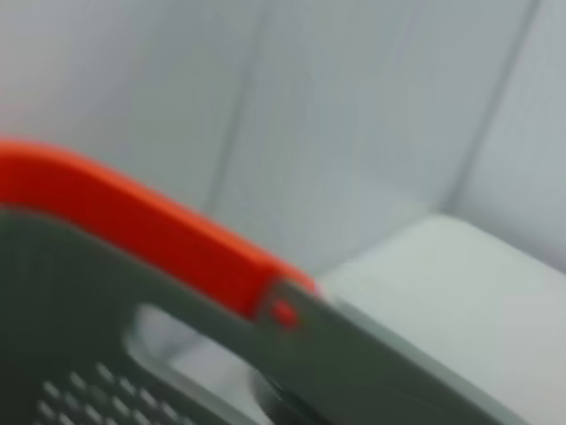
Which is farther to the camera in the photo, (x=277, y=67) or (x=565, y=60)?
(x=565, y=60)

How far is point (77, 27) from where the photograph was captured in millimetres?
459

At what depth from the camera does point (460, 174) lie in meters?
0.955

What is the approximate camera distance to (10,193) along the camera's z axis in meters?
0.424

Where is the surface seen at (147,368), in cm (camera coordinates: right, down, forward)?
(-5.1, 5.9, 43.6)

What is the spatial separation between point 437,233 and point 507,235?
0.245ft

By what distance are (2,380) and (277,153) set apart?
0.253 m

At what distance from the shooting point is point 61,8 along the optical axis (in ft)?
1.463

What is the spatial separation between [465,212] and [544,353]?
0.200m

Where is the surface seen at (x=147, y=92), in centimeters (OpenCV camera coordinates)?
(-6.1, -5.5, 52.3)

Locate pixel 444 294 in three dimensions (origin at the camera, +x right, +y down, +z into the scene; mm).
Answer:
(113, 58, 834)

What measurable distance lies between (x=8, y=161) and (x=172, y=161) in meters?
0.156

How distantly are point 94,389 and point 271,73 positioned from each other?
0.225 m

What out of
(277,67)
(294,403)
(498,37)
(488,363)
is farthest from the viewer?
(498,37)

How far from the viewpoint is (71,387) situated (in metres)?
0.451

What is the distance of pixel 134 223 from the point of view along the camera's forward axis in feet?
1.378

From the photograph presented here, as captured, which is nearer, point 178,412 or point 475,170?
point 178,412

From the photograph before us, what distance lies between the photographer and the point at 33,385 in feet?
1.495

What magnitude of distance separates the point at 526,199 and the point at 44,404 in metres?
0.571

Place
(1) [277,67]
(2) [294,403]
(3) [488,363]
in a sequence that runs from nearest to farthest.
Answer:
1. (2) [294,403]
2. (1) [277,67]
3. (3) [488,363]

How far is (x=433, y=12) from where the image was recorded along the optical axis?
0.750 metres

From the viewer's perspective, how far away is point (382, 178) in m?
0.815

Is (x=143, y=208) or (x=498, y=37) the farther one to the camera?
(x=498, y=37)
